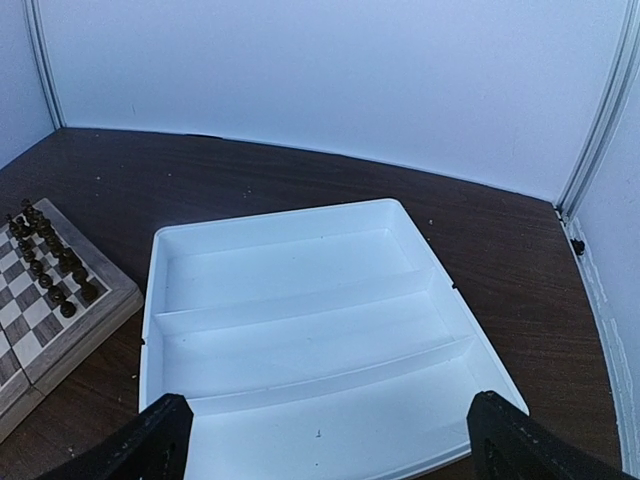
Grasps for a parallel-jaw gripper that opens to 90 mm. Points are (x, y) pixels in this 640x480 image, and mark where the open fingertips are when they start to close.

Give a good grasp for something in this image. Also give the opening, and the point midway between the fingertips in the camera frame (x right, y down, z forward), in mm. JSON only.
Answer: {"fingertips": [[351, 355], [365, 407]], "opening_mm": 48, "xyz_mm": [27, 115, 254]}

